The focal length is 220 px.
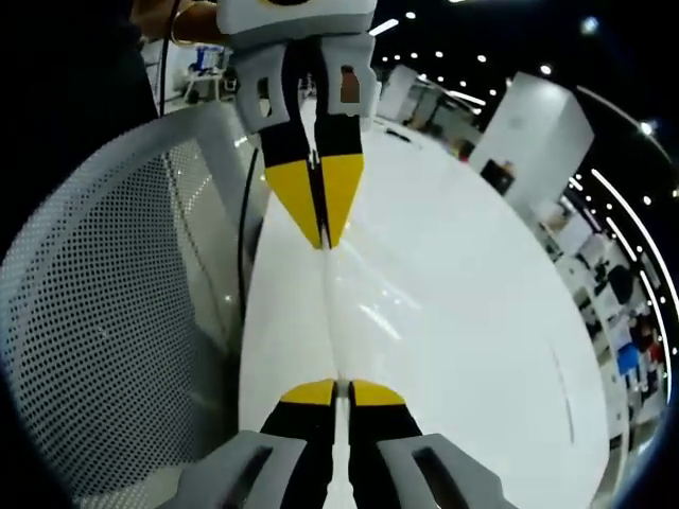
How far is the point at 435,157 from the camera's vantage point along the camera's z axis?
0.947m

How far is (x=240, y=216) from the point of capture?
24.0 cm

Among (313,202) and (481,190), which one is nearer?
(313,202)

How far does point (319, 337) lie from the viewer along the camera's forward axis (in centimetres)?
19.8

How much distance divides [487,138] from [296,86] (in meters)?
2.915

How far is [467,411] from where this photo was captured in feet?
0.599

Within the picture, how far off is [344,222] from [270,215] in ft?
0.660

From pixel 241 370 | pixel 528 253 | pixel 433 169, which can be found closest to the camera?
pixel 241 370

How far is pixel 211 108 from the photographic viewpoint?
0.516 ft

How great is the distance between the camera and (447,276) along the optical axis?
1.056 feet

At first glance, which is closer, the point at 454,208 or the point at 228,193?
the point at 228,193

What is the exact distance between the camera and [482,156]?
2.025 metres

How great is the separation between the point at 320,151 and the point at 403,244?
0.259 m

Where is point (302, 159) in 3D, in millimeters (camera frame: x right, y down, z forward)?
(-19, -55, 101)

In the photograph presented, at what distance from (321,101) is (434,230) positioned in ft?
1.198

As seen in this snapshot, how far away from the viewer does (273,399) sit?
0.150 metres

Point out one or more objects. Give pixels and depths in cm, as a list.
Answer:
- bag (331, 312): 22.0 cm

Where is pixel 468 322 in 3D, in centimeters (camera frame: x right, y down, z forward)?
(17.8, 7.4, 27.2)
